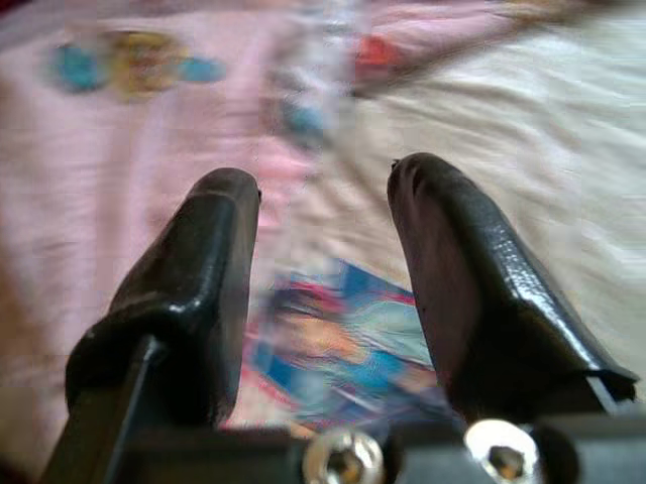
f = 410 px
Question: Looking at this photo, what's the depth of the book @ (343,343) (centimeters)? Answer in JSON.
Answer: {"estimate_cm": 26.2}

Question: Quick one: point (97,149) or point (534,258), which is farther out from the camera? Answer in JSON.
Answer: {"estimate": "point (97,149)"}

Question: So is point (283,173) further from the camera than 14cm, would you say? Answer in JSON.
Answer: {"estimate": true}

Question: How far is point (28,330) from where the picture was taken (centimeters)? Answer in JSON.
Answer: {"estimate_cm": 25.9}

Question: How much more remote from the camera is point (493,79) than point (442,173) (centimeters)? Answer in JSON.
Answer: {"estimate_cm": 34.8}

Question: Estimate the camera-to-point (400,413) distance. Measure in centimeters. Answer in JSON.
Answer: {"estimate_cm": 23.3}

